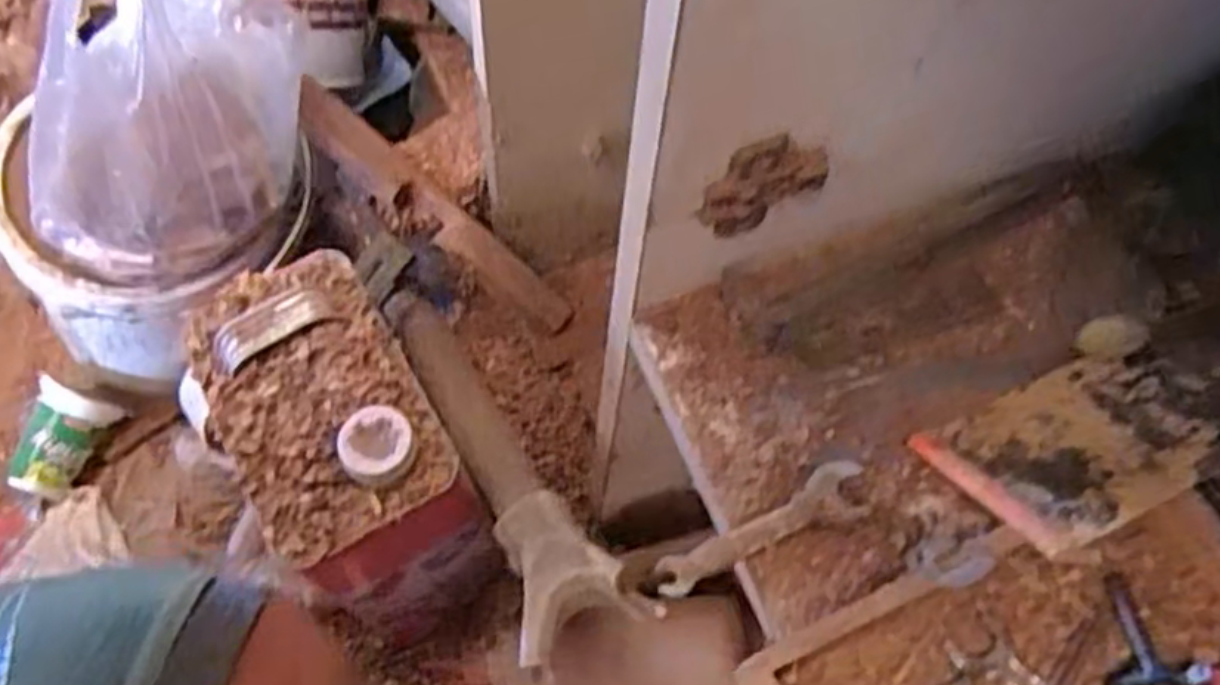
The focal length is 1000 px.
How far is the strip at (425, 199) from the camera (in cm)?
63.7
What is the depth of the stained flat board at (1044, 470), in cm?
35.5
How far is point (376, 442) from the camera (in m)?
0.496
